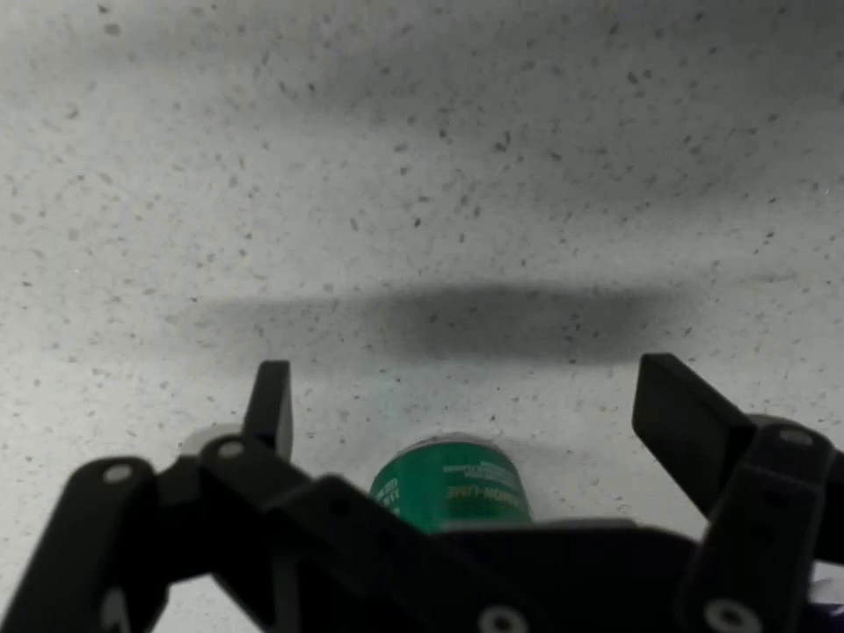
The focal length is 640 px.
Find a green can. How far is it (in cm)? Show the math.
Location: (447, 484)
Edge pixels: (370, 488), (520, 478)
Size in the image = √((520 - 370)² + (488 - 478)²) = 150 px
Physical size ≈ 5.3 cm
Distance from the camera = focal length × physical size / size in the image = 640 × 5.3 / 150 = 22.6 cm
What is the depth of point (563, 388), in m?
0.221
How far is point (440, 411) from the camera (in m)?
0.225
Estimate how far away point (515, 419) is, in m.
0.229
